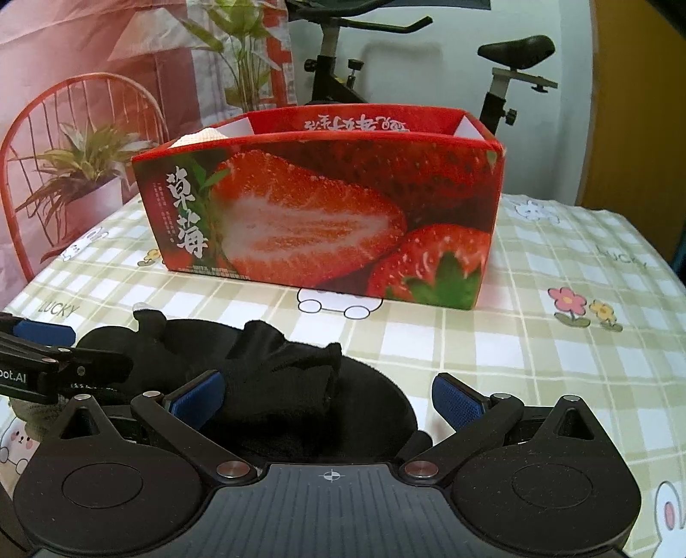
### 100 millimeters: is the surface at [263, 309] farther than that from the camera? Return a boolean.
True

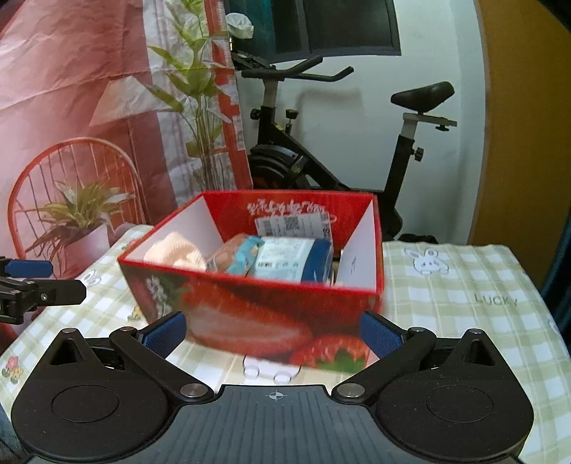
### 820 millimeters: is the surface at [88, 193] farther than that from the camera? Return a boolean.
False

